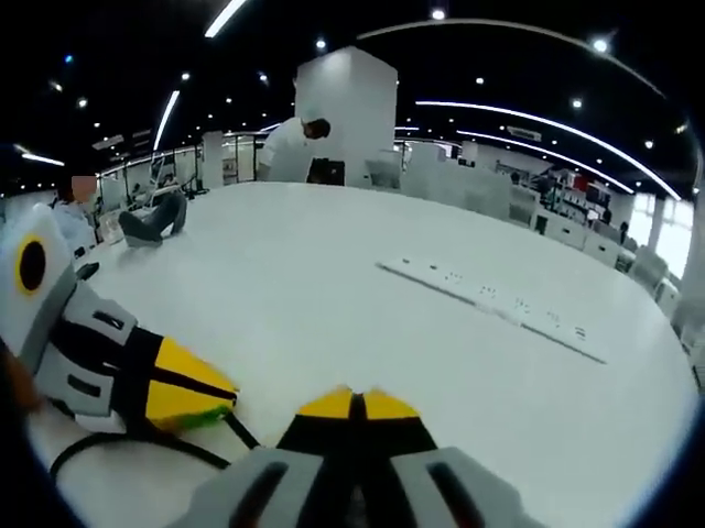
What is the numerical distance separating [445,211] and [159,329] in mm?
767

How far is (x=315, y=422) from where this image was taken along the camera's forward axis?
0.073 m

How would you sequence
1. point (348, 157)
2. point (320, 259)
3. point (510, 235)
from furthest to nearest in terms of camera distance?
point (348, 157)
point (510, 235)
point (320, 259)

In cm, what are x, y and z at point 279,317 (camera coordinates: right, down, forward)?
(-6.5, 3.2, 19.2)

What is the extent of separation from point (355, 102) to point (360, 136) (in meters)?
0.498

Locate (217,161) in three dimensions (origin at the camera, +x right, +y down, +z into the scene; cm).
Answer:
(-441.8, -385.2, 582.1)

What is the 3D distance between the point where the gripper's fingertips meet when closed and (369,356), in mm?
30

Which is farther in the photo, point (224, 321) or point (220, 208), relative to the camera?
point (220, 208)

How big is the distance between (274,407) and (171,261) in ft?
1.039

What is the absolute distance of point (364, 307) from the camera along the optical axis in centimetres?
21.2

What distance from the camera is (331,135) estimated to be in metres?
2.602

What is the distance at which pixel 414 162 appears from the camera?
880 mm

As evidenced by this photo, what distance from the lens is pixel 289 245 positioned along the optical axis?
13.52 inches

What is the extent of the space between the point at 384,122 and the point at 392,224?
3278 mm

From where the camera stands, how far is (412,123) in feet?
17.109

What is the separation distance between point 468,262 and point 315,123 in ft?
7.887

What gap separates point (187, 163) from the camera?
5.243 meters

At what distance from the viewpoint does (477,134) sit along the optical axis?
4.860 meters

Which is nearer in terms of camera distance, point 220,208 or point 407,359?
point 407,359

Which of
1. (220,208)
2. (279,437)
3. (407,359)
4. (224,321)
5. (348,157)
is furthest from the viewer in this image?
(348,157)

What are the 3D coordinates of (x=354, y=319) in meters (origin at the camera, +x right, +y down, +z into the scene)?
(0.000, 0.033, 0.195)

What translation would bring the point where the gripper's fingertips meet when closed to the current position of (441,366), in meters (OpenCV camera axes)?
(0.050, 0.006, 0.021)

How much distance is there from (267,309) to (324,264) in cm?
10.8

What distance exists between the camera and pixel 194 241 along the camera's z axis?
36.5cm

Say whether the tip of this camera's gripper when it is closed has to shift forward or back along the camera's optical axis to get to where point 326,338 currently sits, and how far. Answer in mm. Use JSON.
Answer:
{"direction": "forward", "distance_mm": 45}

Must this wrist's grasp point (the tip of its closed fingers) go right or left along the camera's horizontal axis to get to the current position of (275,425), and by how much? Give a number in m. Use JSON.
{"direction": "left", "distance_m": 0.055}

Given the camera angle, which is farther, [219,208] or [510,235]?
[219,208]
